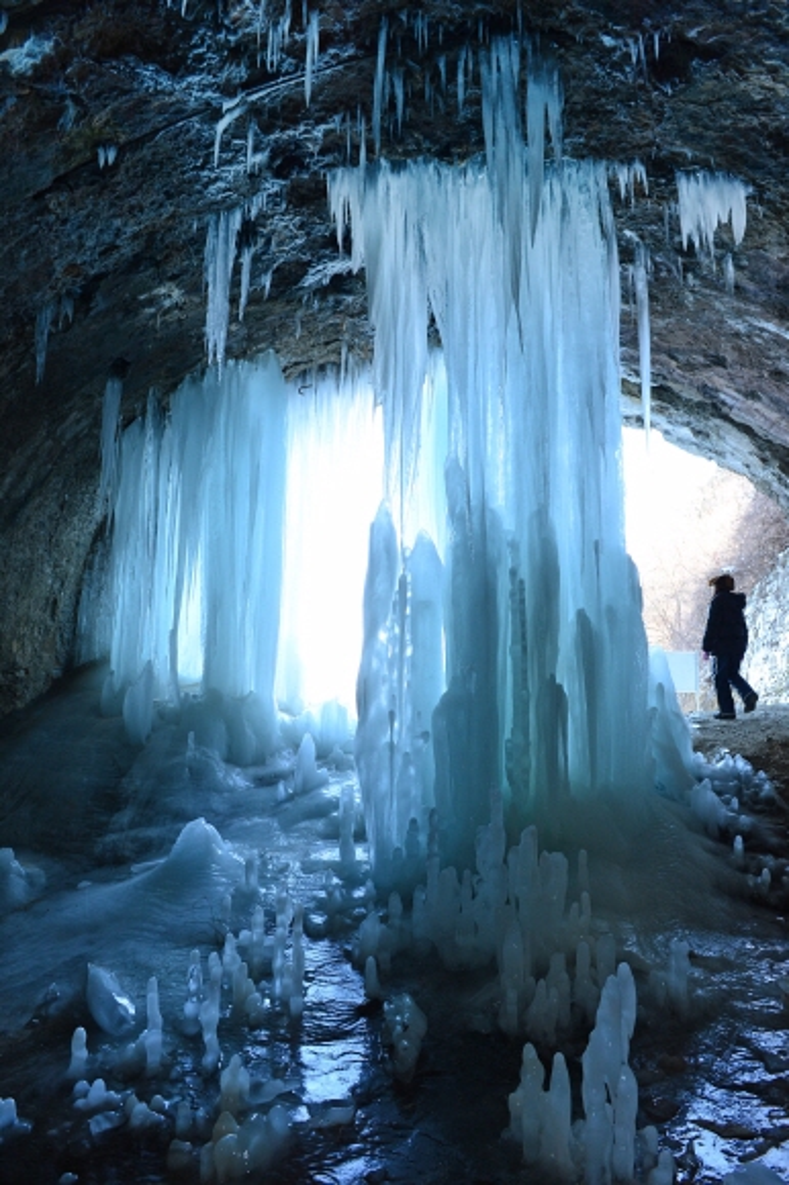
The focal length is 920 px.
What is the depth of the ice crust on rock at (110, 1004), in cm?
399.2
